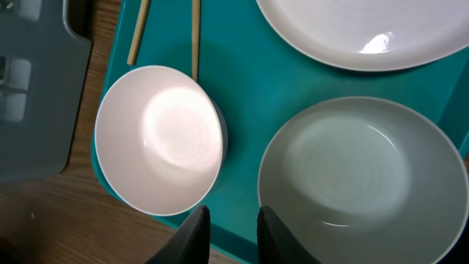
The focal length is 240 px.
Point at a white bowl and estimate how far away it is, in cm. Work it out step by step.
Location: (160, 129)
Endpoints: (112, 187), (205, 94)
Apparent size = √((205 - 112)² + (187 - 94)²) = 132 px
Actual size ≈ 11.5 cm
Depth = focal length · actual size / apparent size = 240 · 11.5 / 132 = 20.9 cm
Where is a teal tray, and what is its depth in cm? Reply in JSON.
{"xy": [262, 81], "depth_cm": 20.6}
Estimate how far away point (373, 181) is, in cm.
17.7
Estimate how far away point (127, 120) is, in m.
0.215
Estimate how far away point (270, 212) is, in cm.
8.5
